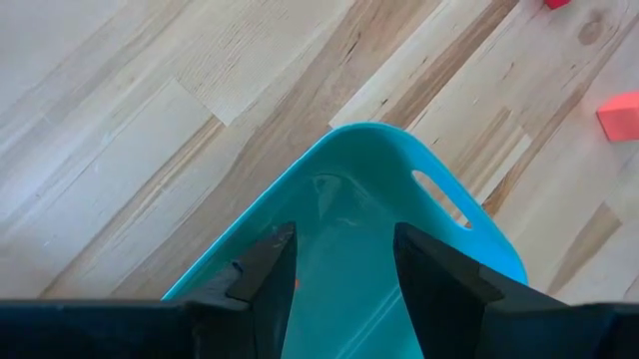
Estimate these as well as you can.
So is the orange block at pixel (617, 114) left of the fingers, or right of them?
right
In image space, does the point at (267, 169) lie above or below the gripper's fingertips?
above
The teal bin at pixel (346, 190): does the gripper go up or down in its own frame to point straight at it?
down
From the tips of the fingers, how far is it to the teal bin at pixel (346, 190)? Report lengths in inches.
roughly 4.4 in
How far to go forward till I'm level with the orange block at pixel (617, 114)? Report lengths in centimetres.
roughly 17.0 cm
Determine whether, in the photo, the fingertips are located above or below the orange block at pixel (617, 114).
below
